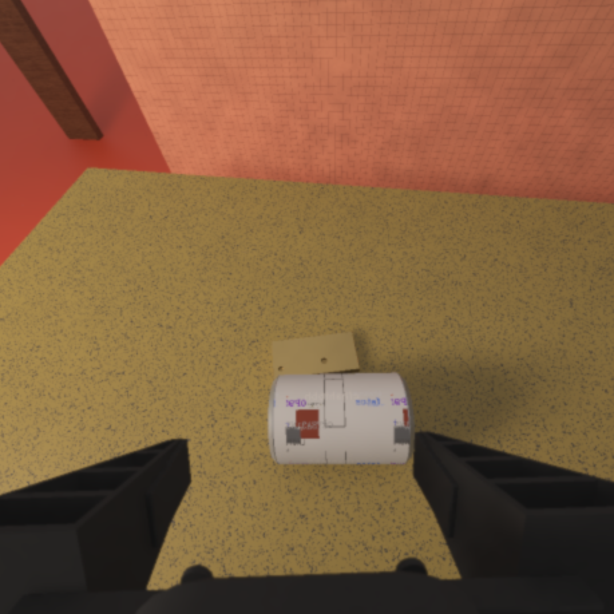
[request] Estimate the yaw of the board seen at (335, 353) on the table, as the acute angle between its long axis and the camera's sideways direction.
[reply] 6 deg.
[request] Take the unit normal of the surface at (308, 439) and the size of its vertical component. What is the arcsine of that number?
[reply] 50 deg.
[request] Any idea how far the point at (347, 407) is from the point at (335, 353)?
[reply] 10.1 cm.
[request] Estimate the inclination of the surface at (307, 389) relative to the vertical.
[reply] 68 deg.
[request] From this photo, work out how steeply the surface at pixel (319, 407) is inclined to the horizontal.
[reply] 3 deg.
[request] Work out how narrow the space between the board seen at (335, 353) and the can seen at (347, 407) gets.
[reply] 1.9 cm.
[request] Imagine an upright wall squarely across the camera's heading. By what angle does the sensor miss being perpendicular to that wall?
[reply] 34 deg.
